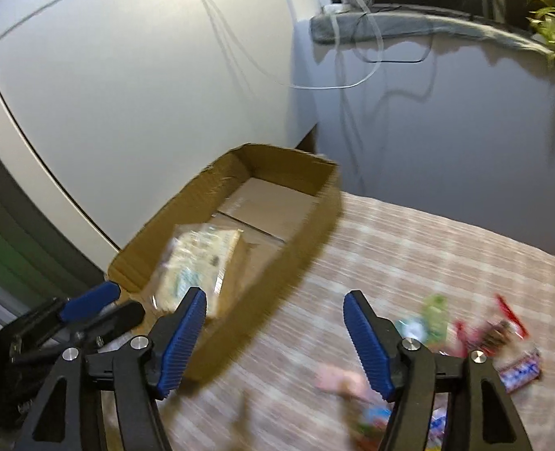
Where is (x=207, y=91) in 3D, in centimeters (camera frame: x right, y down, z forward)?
(-11.7, -22.6, 37.4)

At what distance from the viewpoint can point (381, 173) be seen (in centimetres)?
73.0

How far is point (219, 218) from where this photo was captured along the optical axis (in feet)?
1.106

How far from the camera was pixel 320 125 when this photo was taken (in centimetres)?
72.3

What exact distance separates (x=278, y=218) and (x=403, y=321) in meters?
0.185

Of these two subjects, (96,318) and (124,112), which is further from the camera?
(124,112)

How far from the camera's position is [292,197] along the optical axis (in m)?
0.325

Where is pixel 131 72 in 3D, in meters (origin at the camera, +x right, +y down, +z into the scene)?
(-0.197, -0.209, 0.253)

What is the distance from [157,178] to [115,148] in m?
0.085

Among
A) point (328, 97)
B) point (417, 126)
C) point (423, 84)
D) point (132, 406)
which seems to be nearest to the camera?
point (132, 406)

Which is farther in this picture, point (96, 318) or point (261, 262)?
point (261, 262)

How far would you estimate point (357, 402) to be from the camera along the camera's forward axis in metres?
0.159

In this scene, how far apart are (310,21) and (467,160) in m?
0.535

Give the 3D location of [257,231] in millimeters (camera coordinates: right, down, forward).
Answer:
(-25, 7, 303)

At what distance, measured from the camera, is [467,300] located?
0.183 meters

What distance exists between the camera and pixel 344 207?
29.5cm

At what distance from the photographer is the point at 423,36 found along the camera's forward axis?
362 millimetres

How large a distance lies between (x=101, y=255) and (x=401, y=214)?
39.1 cm

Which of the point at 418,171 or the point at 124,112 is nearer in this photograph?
the point at 124,112

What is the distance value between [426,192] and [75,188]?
83.0cm

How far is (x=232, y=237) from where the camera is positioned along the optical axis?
26.5cm

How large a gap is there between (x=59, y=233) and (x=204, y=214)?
8.07 inches

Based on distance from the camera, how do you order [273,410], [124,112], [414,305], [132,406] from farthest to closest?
[124,112], [414,305], [273,410], [132,406]
